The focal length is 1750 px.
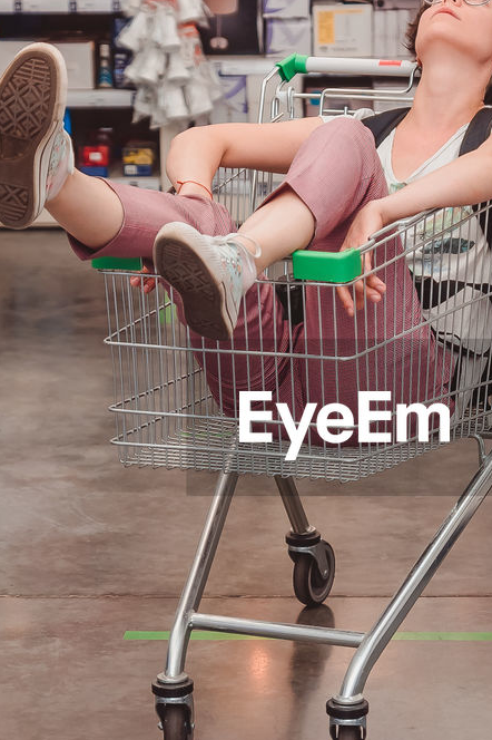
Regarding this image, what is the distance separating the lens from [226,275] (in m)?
2.51

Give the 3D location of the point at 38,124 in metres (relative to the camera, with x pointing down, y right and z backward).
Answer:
(-0.36, -0.30, -2.59)

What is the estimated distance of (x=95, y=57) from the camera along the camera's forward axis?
24.5 ft

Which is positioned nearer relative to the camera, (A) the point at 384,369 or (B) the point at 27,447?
(A) the point at 384,369

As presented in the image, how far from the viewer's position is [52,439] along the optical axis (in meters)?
4.90

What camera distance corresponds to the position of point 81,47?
7427 millimetres

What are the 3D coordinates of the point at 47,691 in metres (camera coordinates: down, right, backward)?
(0.61, -0.38, -3.34)

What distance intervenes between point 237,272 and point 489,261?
0.70 metres

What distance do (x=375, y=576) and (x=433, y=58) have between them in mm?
1210

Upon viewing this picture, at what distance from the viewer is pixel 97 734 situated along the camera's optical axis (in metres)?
3.16

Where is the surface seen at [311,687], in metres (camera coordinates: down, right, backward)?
(0.61, 0.13, -3.36)

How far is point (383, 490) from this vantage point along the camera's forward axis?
176 inches

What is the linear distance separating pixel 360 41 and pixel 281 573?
3880 millimetres

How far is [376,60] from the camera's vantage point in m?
3.40

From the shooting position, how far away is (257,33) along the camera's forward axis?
298 inches

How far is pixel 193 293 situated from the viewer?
251 cm

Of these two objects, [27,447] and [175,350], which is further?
[27,447]

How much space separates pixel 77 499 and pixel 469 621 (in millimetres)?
1204

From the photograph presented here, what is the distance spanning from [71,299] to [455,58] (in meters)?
3.32

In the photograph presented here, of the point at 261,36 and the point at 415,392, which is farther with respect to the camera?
the point at 261,36

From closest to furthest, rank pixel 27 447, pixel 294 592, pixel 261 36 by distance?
pixel 294 592, pixel 27 447, pixel 261 36

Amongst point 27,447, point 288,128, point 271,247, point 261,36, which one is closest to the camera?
point 271,247

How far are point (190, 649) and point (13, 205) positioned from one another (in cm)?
125
